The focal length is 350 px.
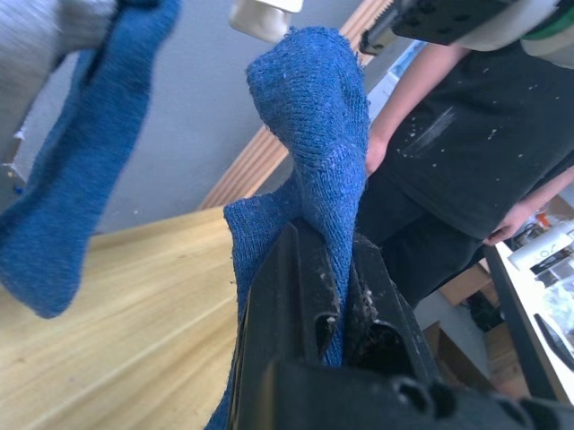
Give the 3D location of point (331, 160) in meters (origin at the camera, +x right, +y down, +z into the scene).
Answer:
(0.010, -0.013, 0.082)

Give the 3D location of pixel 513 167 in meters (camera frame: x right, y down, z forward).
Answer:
(0.458, -0.098, 0.715)

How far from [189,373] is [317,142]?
234mm

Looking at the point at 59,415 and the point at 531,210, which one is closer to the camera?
the point at 59,415

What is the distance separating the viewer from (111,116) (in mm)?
143

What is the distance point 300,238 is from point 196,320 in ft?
0.817

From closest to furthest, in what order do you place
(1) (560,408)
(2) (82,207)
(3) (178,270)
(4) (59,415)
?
(1) (560,408) → (2) (82,207) → (4) (59,415) → (3) (178,270)

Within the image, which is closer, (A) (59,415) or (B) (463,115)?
(A) (59,415)

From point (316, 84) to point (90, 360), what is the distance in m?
0.243

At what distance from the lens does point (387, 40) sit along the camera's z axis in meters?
0.173

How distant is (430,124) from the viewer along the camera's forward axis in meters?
0.757

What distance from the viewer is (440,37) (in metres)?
0.161

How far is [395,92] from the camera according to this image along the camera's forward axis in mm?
754

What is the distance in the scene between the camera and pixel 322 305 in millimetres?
60

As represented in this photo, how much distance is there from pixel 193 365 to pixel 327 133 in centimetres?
23.7

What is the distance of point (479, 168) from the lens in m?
0.734

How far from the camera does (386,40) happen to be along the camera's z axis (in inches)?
6.81

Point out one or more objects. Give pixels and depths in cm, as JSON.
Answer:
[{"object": "person", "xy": [448, 161], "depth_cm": 75.2}]
